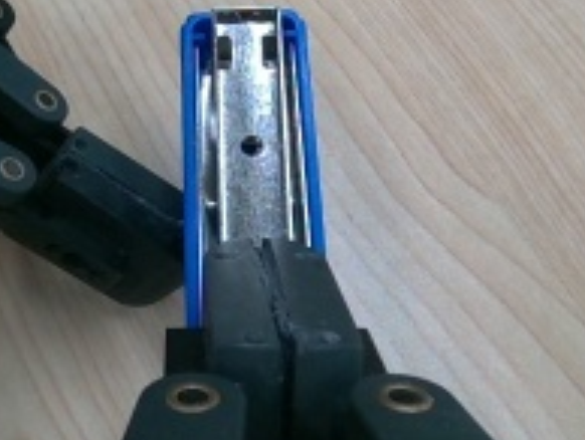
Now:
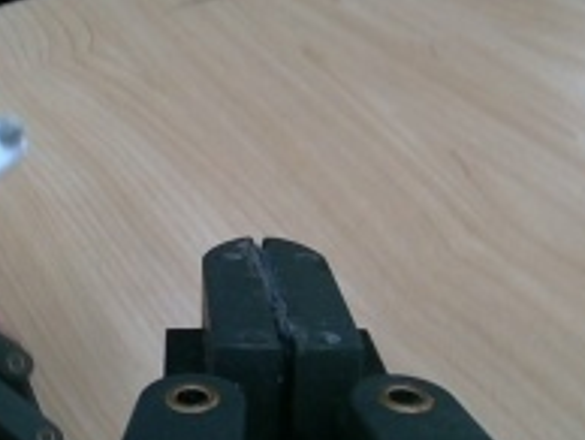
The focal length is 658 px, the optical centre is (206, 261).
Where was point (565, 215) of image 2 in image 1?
out of view
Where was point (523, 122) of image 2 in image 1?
out of view
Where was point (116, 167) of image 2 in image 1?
out of view
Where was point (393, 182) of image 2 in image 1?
[584, 45]
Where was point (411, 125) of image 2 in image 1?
out of view
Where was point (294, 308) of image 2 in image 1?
on the gripper
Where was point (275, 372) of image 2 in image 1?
on the gripper
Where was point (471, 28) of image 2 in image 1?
out of view
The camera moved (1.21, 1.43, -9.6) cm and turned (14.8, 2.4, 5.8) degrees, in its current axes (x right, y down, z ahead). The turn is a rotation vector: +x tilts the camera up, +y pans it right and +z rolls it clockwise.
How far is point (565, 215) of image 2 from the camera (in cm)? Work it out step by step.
In image 1: out of view, so can't triangulate
Estimated depth ~ 28.5 cm
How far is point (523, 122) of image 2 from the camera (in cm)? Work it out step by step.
In image 1: out of view, so can't triangulate
Estimated depth ~ 33.0 cm
